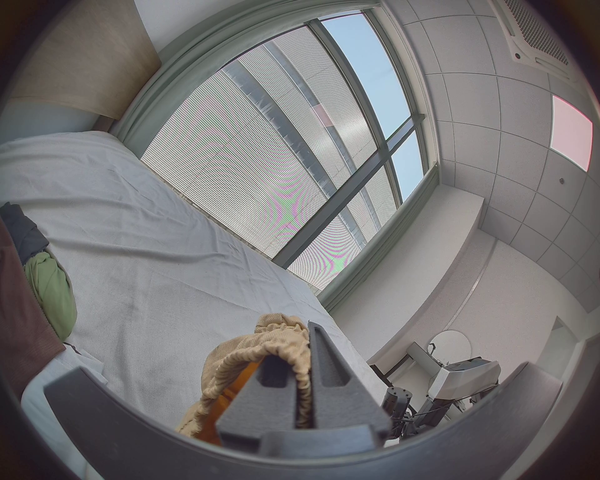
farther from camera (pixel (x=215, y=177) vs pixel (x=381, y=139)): pixel (x=381, y=139)
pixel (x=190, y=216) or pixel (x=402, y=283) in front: pixel (x=190, y=216)
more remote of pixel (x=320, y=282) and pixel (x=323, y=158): pixel (x=320, y=282)
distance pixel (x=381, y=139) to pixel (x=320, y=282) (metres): 1.7
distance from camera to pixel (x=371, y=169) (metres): 1.4
